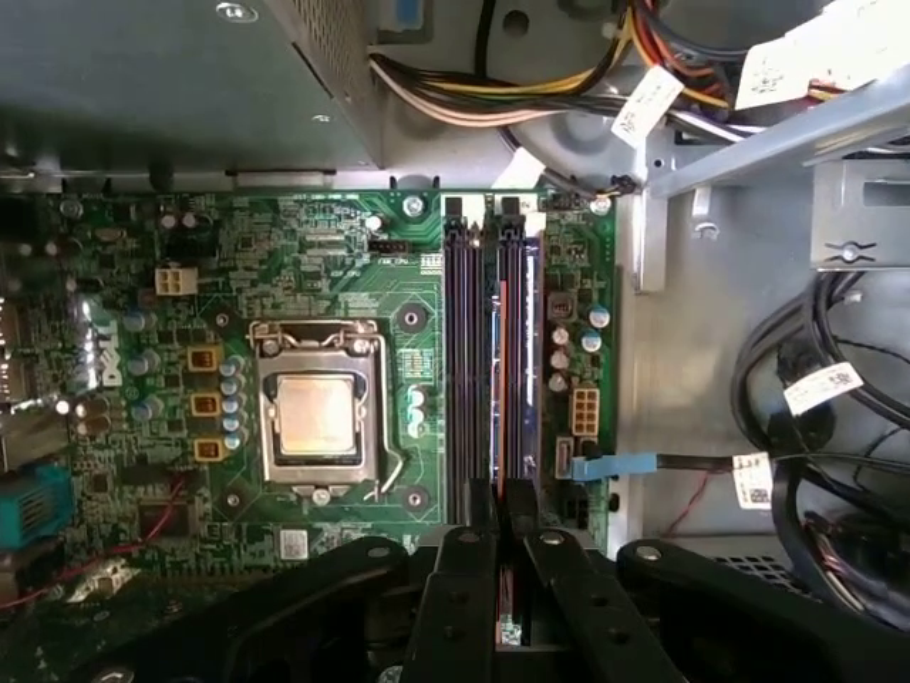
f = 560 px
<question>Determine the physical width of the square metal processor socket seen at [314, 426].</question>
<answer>1.2 inches</answer>
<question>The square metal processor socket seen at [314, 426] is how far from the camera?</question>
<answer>8.8 inches</answer>
